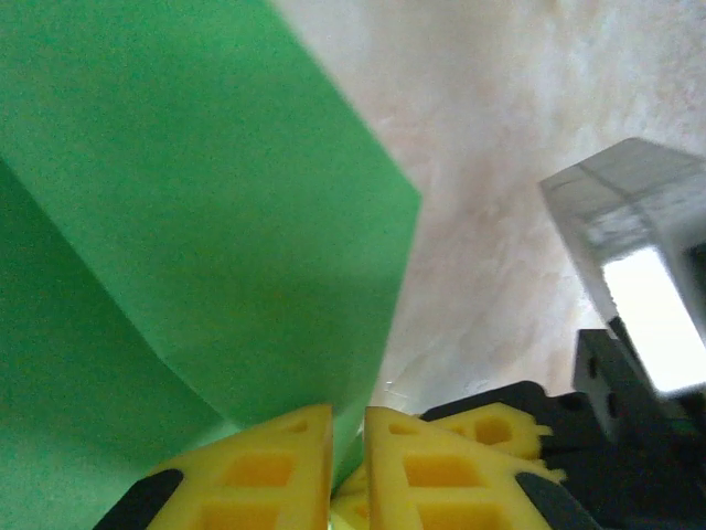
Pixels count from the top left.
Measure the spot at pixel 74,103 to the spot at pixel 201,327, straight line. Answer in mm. Roughly 44 mm.
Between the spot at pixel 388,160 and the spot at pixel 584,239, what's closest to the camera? The spot at pixel 584,239 is the nearer one.
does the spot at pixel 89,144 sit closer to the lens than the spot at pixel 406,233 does Yes.
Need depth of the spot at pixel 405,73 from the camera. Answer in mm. It's roughly 118 mm from the lens.
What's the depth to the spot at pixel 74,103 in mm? The spot at pixel 74,103 sits about 66 mm away.
